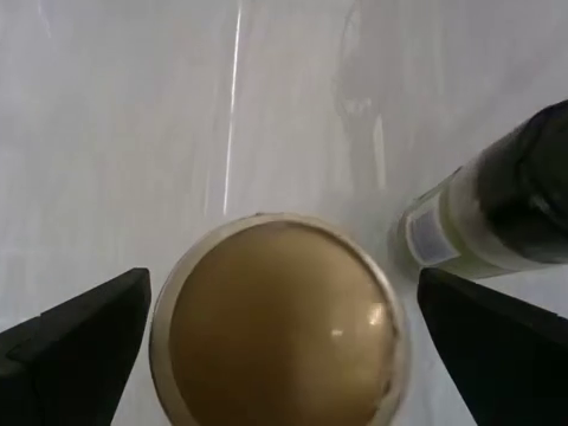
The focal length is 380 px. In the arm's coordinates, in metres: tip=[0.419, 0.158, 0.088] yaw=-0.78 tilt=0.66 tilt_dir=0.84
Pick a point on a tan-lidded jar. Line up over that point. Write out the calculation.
Tan-lidded jar: pixel (278, 349)
Going straight down, the gripper lands at: (287, 283)
Error right in the image: about -0.004 m
Error up in the image: about -0.018 m
Image right, in the arm's axes = (cos(yaw), sin(yaw)) = (cos(-0.78), sin(-0.78)) = (0.711, -0.703)
Image up, in the arm's axes = (-sin(yaw), cos(yaw)) = (0.703, 0.711)
Move = error right * image right + error up * image up = -0.004 * (0.711, -0.703) + (-0.018) * (0.703, 0.711) = (-0.015, -0.010) m
Goal = tip + move = (0.419, 0.158) + (-0.015, -0.010) = (0.404, 0.148) m
Length of the move = sqrt((-0.015)^2 + (-0.010)^2) = 0.018 m
Lined up before moving (within 0.02 m)? 0.018 < 0.02, so yes
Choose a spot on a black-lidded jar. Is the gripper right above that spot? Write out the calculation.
Black-lidded jar: pixel (525, 212)
Going straight down, the gripper lands at: (287, 283)
Error right in the image: about 0.067 m
Error up in the image: about 0.018 m
Image right, in the arm's axes = (cos(yaw), sin(yaw)) = (cos(-0.78), sin(-0.78)) = (0.711, -0.703)
Image up, in the arm's axes = (-sin(yaw), cos(yaw)) = (0.703, 0.711)
Move = error right * image right + error up * image up = 0.067 * (0.711, -0.703) + 0.018 * (0.703, 0.711) = (0.060, -0.034) m
Goal = tip + move = (0.419, 0.158) + (0.060, -0.034) = (0.479, 0.124) m
Length of the move = sqrt(0.060^2 + (-0.034)^2) = 0.069 m
Lined up (within 0.02 m)? 0.069 >= 0.02, so no
